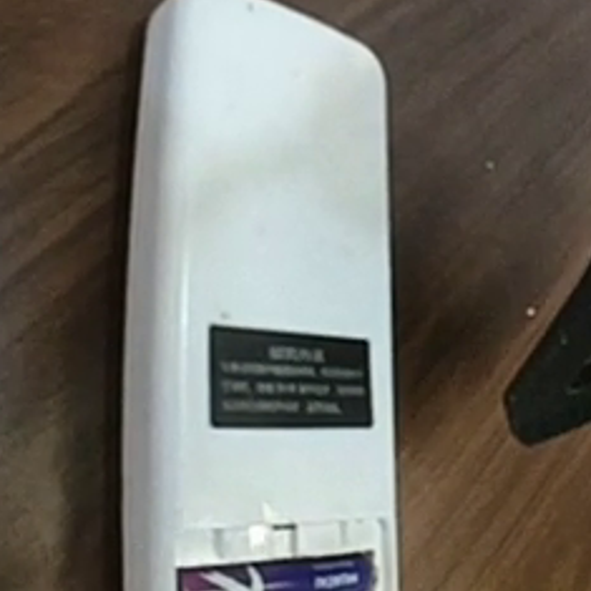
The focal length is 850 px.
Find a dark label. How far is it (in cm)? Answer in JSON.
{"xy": [272, 381], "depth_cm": 14.2}
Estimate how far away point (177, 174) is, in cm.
13.8
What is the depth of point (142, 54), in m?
0.156
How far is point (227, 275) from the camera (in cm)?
14.0
